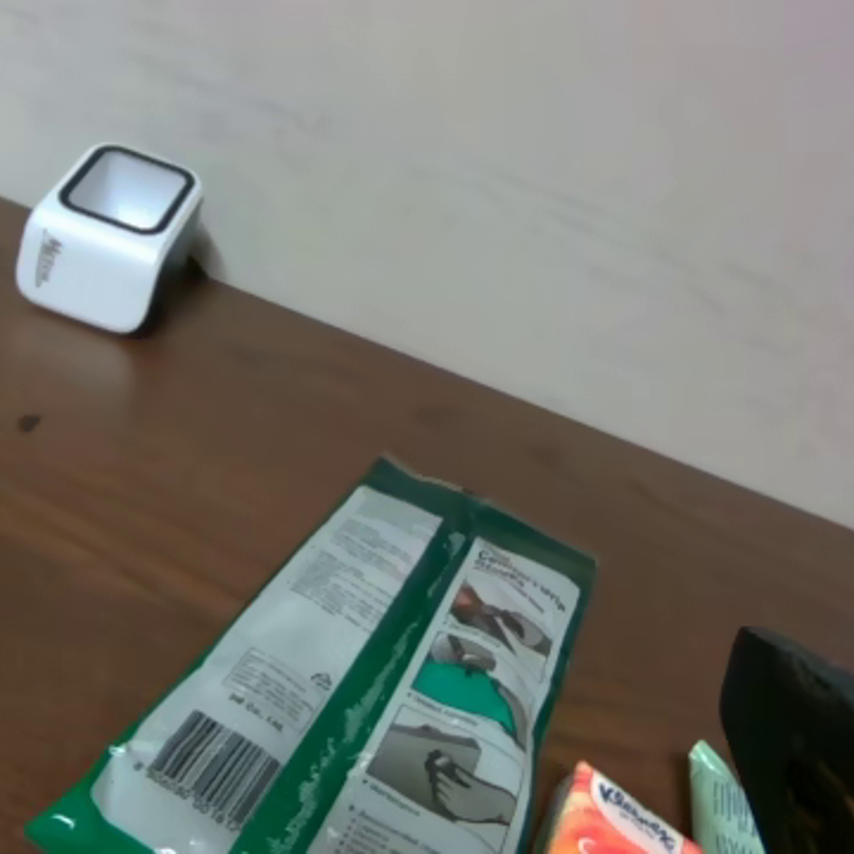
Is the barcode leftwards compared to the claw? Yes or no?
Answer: yes
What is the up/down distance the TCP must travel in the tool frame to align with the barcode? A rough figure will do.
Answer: down: 137 mm
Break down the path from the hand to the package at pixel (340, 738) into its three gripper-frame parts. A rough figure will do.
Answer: right: 6 mm, down: 147 mm, forward: 133 mm
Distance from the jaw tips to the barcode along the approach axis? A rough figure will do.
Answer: about 111 mm
